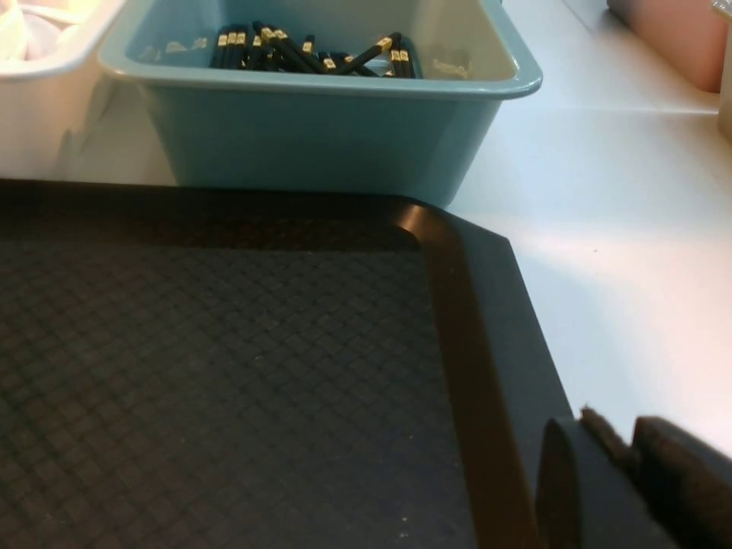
In this image, the depth of the white desk @ (653,252) is roughly 40.1 cm.
In this image, the depth of point (242,101) is roughly 35.0 cm.
In this image, the depth of point (316,451) is roughly 27.0 cm.
In this image, the depth of point (88,453) is roughly 26.5 cm.
In this image, the depth of point (155,400) is roughly 28.7 cm.
In this image, the depth of point (218,289) is roughly 34.6 cm.
The z-distance from the camera to point (271,248) is 37.6 cm.
From the viewpoint of this photo, point (636,248) is 40.3 cm away.
